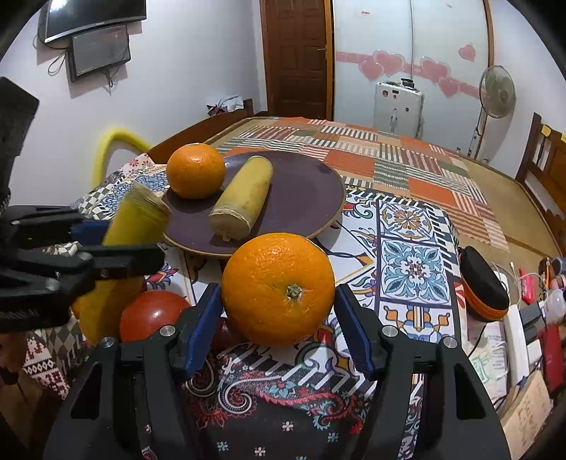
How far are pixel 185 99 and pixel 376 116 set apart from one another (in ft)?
4.963

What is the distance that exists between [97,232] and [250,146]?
84.3 centimetres

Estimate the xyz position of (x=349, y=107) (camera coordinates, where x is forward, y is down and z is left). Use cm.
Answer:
(169.3, -116.9, -67.1)

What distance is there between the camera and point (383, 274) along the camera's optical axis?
15.7 cm

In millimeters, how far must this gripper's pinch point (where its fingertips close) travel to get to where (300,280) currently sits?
34

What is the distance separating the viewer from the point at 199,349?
7.4 cm

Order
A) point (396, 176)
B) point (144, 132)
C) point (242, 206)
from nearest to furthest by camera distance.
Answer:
point (242, 206) < point (396, 176) < point (144, 132)

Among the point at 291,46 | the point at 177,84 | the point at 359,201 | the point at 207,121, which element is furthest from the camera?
the point at 291,46

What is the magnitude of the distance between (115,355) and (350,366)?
0.122 m

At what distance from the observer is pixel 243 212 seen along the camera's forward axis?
0.544ft

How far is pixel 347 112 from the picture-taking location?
1735 mm

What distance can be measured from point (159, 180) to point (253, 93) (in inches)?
102.58

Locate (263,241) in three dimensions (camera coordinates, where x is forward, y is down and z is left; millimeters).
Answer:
(112, 3, 7)

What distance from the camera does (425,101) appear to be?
4.267 feet

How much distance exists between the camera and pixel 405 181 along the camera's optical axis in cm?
61.8

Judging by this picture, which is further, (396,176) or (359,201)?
(396,176)

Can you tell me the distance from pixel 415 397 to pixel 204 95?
214.9 cm

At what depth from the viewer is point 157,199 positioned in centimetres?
11.4

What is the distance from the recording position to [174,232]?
0.179 metres

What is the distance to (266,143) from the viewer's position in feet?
2.903

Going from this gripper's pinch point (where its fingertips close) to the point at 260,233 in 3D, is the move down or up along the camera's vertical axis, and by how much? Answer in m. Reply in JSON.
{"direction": "up", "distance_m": 0.038}

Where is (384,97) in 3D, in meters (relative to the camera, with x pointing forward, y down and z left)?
(1.224, -1.001, -0.788)

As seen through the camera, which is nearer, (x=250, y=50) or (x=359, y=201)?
(x=359, y=201)

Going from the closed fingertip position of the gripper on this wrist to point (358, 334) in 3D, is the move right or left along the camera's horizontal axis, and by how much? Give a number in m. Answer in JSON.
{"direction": "right", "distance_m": 0.032}

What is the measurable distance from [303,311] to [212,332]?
44 mm

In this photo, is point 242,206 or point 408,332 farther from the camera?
point 242,206

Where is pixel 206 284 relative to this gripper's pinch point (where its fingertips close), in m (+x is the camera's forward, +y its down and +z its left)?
(0.030, 0.002, 0.055)
